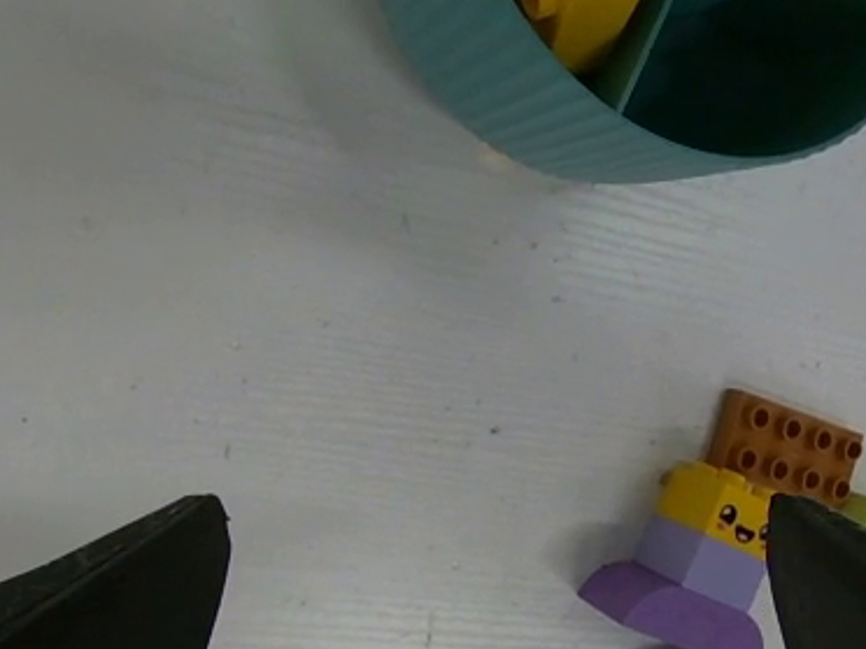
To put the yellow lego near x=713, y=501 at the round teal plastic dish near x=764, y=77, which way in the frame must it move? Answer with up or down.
up

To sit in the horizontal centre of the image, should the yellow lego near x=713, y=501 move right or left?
left

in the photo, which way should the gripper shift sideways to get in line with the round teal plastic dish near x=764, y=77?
right

